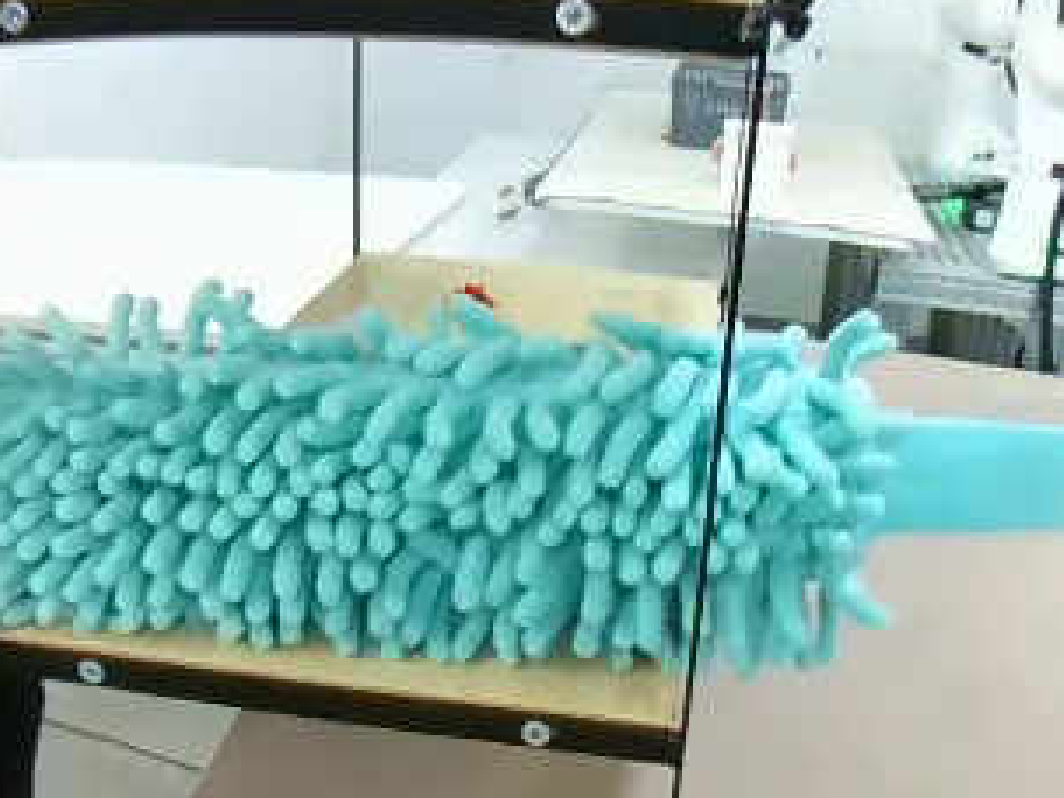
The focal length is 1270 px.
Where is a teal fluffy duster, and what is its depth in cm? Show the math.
Position in the image: (470, 488)
Edges: (410, 651), (426, 333)
Apparent span = √((426 − 410)² + (651 − 333)²) = 318 px
Real span ≈ 8.4 cm
Depth = focal length × real span ÷ apparent span = 1270 × 8.4 ÷ 318 = 33.5 cm
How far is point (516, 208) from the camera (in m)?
2.146
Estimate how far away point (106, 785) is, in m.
1.782
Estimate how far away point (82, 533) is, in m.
0.336
